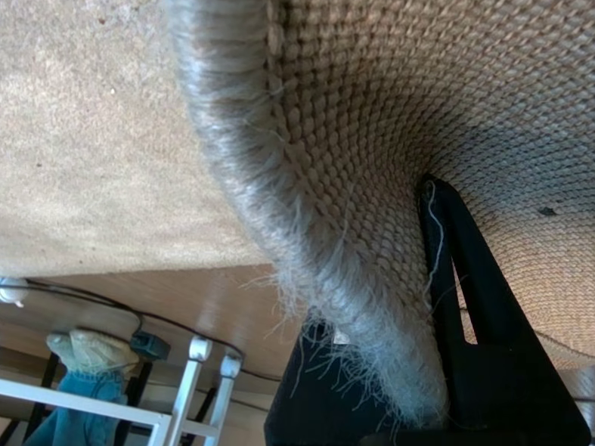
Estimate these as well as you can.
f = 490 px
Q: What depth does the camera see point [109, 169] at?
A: 39.3 centimetres
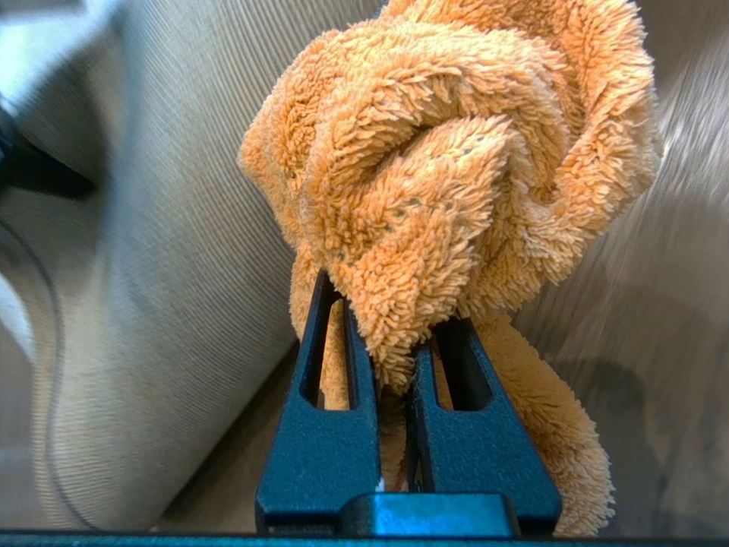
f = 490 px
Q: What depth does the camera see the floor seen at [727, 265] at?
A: 20.5 centimetres
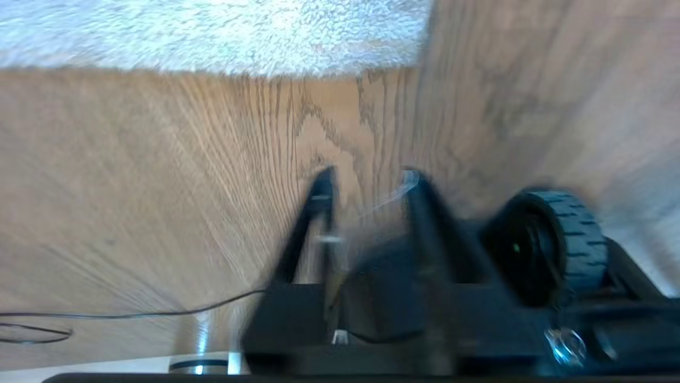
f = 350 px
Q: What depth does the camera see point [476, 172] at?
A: 50.3 centimetres
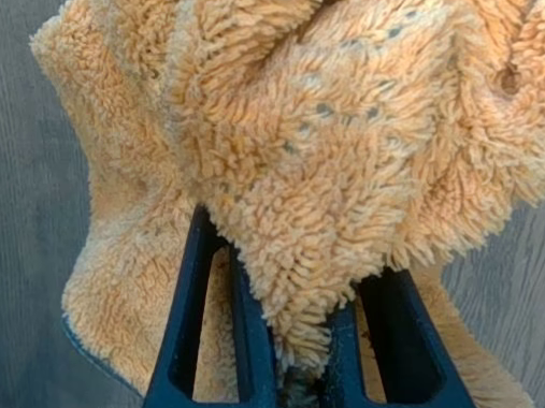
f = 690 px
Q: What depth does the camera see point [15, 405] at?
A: 50.2 centimetres
